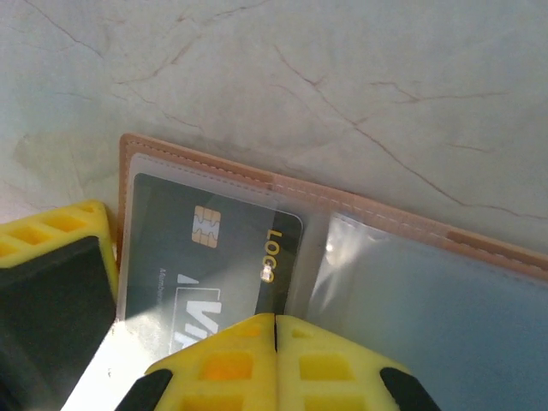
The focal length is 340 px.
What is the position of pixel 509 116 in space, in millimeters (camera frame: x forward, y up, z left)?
(68, 18, -49)

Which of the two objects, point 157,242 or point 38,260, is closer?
point 38,260

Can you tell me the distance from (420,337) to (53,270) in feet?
0.308

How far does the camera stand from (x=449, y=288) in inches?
3.02

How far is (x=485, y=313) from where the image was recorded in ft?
0.243

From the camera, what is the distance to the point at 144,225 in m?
0.114

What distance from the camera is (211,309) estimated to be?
10.6cm

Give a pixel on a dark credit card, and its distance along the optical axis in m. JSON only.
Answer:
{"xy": [198, 256], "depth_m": 0.105}

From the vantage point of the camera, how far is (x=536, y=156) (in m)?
0.067

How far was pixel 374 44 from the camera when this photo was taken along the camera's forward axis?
0.254 feet

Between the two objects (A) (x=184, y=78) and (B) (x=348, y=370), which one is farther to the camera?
(A) (x=184, y=78)

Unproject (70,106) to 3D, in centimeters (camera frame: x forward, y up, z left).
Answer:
(13.3, 4.0, 7.9)

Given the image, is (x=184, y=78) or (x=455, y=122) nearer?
(x=455, y=122)

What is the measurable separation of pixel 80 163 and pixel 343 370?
125mm

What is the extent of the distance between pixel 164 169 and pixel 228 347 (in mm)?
60

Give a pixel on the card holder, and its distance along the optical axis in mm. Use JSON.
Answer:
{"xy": [360, 214], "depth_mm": 84}

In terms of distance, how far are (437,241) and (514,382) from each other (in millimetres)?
35

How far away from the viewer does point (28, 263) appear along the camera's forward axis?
0.271 feet

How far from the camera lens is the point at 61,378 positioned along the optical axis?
0.326 ft
